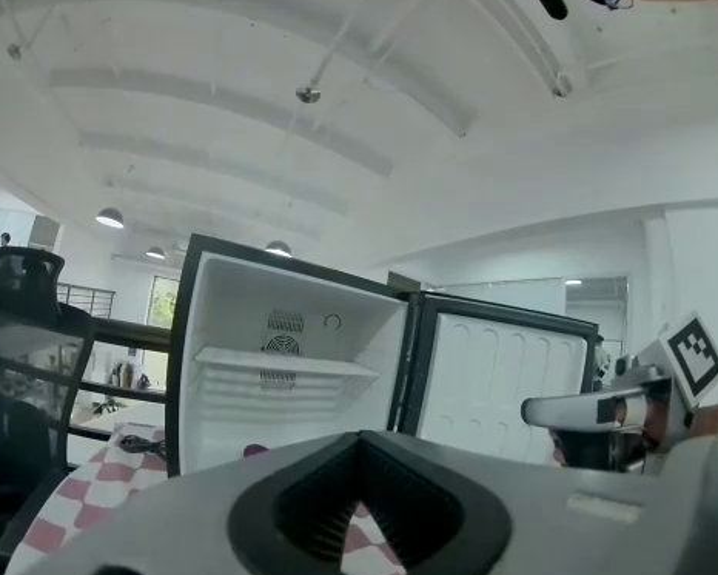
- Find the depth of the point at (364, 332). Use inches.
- 22.2 in
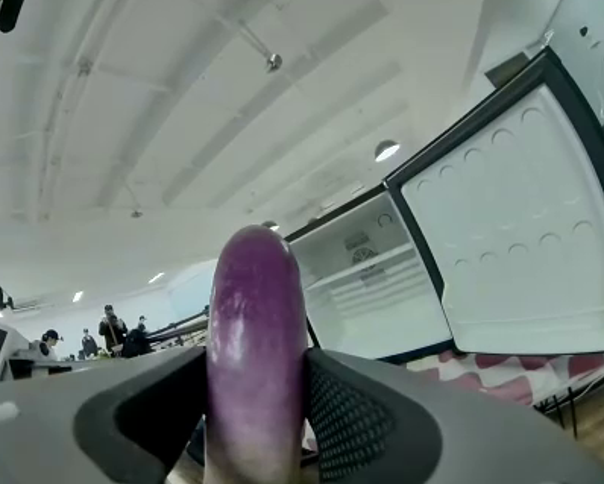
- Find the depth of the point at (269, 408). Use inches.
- 3.0 in
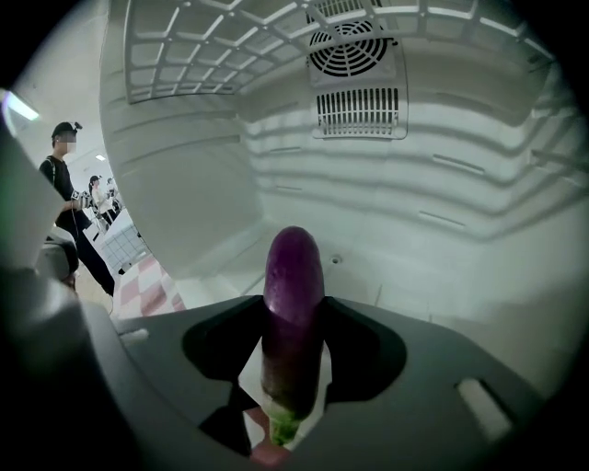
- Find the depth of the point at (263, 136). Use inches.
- 7.7 in
